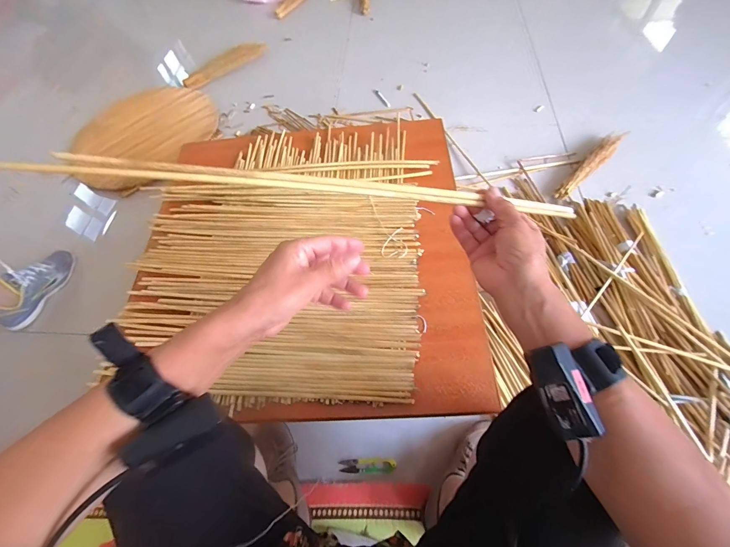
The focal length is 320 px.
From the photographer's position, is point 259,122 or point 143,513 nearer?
point 143,513

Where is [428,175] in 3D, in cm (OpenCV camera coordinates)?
(14.5, -22.4, 72.8)

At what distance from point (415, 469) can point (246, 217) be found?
2.183 feet

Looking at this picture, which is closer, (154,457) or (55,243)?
(154,457)

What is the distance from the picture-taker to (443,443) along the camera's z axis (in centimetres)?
68.0

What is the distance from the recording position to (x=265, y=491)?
43.2cm

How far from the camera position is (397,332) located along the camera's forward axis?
56.5cm

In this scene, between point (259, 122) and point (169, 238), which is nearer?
point (169, 238)

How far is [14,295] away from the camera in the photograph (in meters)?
0.879

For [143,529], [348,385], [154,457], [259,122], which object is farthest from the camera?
[259,122]

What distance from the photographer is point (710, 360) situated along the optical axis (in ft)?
2.327

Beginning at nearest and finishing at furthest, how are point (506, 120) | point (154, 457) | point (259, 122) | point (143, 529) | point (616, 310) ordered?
point (154, 457)
point (143, 529)
point (616, 310)
point (506, 120)
point (259, 122)

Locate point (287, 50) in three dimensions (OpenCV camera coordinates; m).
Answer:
(-0.363, -1.051, 1.494)

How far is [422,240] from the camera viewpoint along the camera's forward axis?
0.649 m

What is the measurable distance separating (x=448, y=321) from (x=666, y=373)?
23.02 inches

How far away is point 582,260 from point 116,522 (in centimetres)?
104.5

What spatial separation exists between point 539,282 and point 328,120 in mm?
1183

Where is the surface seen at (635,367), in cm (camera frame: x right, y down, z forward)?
(65.0, 22.5, 76.4)

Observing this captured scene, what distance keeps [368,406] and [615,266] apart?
2.472 feet

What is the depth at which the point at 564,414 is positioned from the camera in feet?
0.800

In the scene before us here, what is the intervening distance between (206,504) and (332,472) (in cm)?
35.0

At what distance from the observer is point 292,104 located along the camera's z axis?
133.2 centimetres

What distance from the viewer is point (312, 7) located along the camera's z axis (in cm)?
168.2
